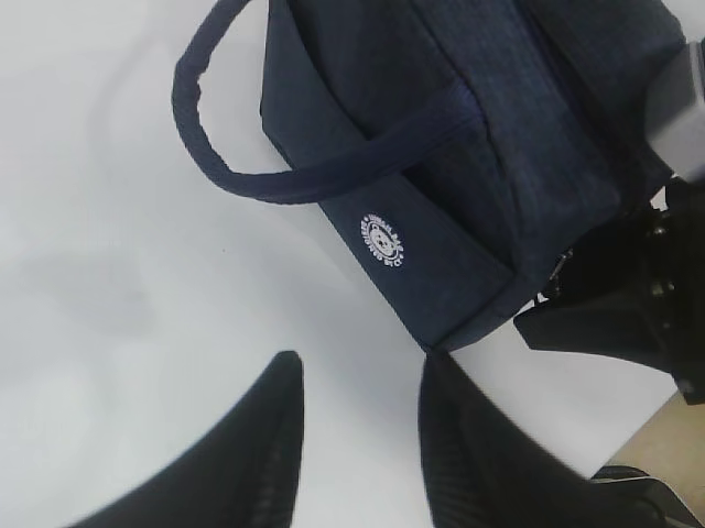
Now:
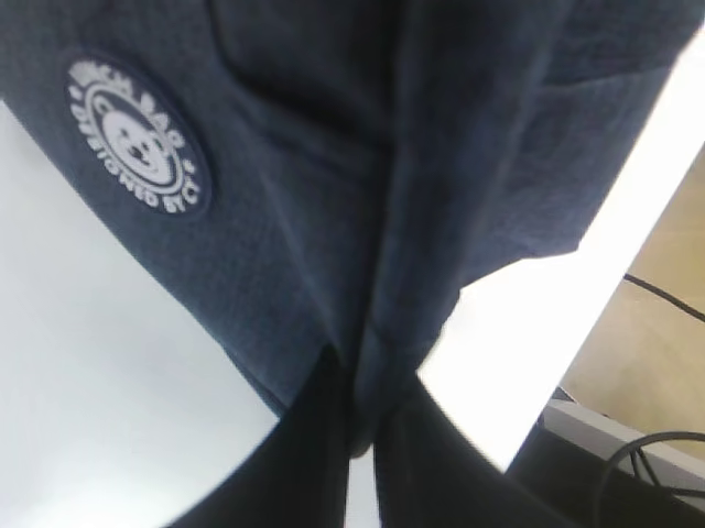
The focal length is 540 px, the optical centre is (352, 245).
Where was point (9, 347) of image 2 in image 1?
[322, 337]
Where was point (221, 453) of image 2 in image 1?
[405, 408]
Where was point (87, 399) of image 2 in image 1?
[350, 368]
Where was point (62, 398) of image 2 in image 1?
[340, 365]
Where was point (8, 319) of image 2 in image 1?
[323, 325]
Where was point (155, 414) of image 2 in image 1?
[378, 381]
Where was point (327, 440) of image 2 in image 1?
on the gripper
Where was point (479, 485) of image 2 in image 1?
on the gripper
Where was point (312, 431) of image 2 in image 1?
on the gripper
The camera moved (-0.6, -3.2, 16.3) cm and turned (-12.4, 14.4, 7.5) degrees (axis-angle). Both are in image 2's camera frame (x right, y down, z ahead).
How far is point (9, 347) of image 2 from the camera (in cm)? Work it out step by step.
In image 1: (322, 337)
Lens distortion: small
With the camera's turn undone = (322, 337) rotated by (12.4, -14.4, -7.5) degrees = (187, 233)
Parallax in x = 187 - 9 = 178 px
Pixels from centre = 187 - 352 = -165 px
Depth = (focal length × move right - pixels from centre × move ahead) / parallax = (540 × (-0.6) - (-165) × 16.3) / 178 = (-324 - (-2689.5)) / 178 = 2365.5 / 178 = 13.3 cm
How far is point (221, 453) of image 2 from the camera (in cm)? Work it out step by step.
In image 1: (405, 408)
Lens distortion: small
With the camera's turn undone = (405, 408) rotated by (12.4, -14.4, -7.5) degrees = (282, 287)
Parallax in y = 287 - 453 = -166 px
Pixels from centre = 287 - 245 = 42 px
Depth = (focal length × move down - pixels from centre × move ahead) / parallax = (540 × (-3.2) - 42 × 16.3) / (-166) = (-1728 - 684.6) / (-166) = -2412.6 / (-166) = 14.5 cm
